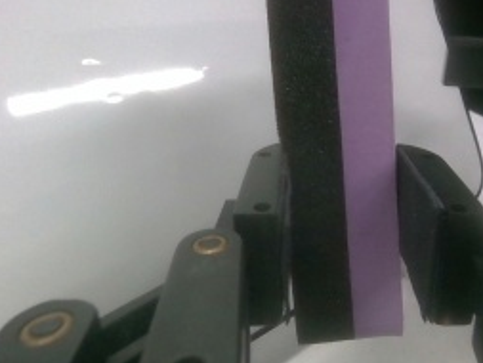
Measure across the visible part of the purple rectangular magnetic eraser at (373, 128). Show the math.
Actual size ~ 1.1 cm
Edge pixels: (342, 130), (391, 128)
Apparent size = sqrt((391 - 342)**2 + (130 - 128)**2) = 49 px
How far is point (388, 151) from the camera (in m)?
0.09
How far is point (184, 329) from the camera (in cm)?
4.7
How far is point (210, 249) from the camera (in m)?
0.06
